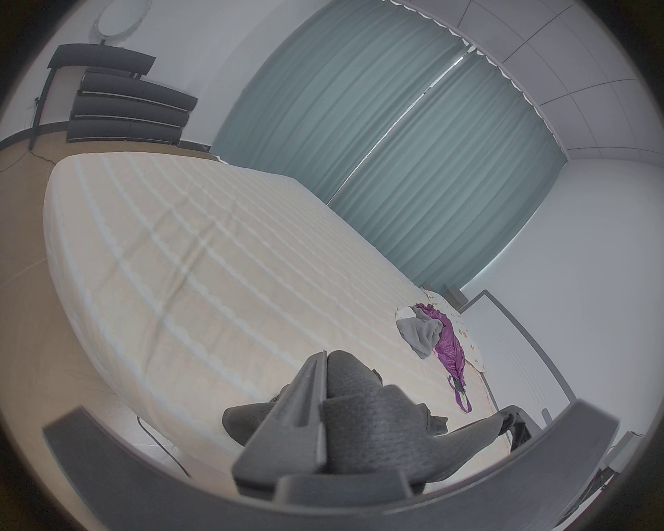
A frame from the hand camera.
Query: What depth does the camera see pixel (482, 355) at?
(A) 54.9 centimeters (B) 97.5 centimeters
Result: B
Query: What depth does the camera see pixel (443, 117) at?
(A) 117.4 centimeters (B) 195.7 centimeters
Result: A
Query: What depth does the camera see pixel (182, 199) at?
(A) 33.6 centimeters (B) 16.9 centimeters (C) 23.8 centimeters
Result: A
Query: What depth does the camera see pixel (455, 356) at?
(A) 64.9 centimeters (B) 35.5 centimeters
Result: A
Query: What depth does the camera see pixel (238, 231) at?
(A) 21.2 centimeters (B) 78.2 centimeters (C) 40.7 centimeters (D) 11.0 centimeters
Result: C
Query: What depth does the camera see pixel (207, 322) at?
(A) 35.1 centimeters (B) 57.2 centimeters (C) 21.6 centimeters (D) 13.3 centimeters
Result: C
